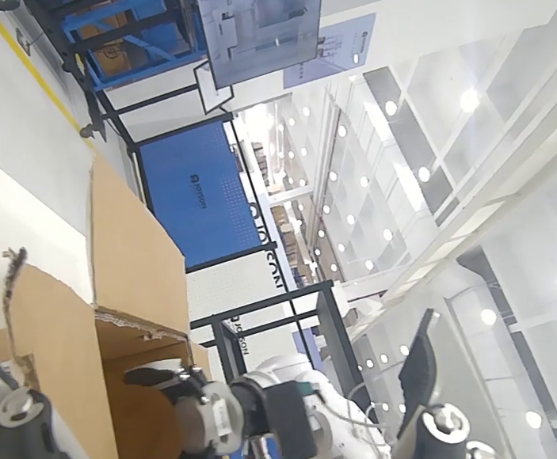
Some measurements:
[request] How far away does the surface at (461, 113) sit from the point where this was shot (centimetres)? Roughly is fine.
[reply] 483 centimetres
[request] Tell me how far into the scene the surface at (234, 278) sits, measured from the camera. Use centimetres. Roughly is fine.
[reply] 333 centimetres
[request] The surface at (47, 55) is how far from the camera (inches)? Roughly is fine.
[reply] 97 inches
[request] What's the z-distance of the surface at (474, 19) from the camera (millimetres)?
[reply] 3940 millimetres
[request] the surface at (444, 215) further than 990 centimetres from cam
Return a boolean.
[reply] false
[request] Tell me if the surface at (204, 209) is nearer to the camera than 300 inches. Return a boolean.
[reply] true
